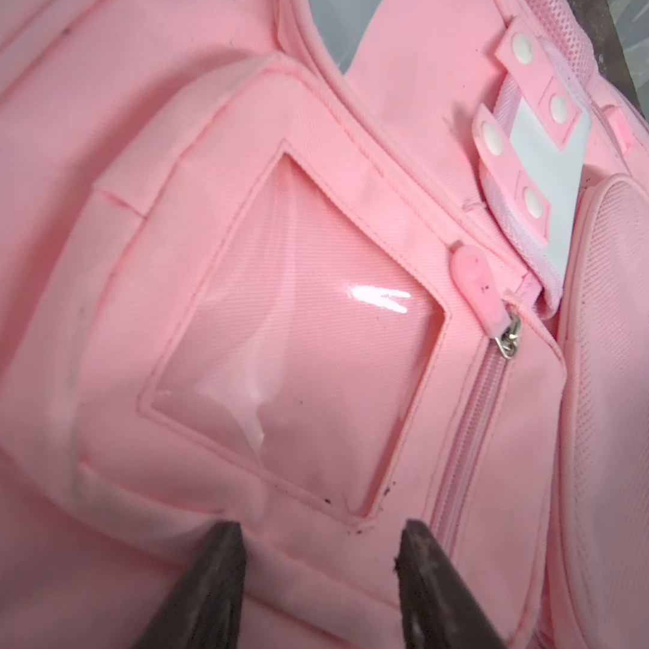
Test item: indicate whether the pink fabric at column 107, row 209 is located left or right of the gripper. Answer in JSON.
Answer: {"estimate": "left"}
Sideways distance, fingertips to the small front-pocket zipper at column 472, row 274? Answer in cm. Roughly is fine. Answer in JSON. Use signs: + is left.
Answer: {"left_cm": -5}
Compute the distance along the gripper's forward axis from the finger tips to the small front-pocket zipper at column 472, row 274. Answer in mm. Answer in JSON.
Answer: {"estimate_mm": 67}
